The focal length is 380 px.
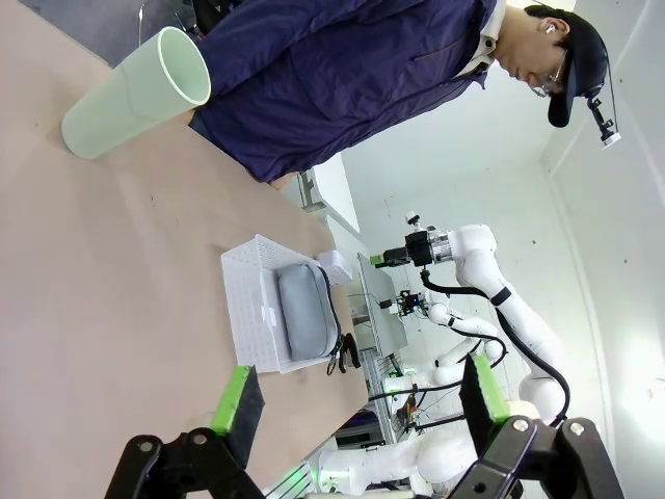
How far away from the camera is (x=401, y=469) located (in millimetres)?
906

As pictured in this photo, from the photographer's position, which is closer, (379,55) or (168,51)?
(168,51)

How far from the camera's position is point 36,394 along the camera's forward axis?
23.3cm

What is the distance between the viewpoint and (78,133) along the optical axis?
313mm

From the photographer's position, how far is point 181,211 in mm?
515

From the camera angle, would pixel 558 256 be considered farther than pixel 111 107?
Yes

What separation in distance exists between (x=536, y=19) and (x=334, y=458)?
1167 mm

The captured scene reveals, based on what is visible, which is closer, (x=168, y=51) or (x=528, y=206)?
(x=168, y=51)

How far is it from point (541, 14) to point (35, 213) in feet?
2.705

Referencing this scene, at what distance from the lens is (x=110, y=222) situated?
0.376 metres

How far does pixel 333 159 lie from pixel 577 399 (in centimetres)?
309.7

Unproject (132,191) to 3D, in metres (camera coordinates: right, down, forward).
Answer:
(-0.251, -0.080, 0.423)

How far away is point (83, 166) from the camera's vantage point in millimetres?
347

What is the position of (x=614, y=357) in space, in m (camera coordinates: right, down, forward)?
(2.458, 0.888, 2.547)

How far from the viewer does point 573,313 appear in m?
2.997

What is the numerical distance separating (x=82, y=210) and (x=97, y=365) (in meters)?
0.162

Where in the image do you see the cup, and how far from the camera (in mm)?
[136,94], 286 mm

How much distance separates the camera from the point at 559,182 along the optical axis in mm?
3101
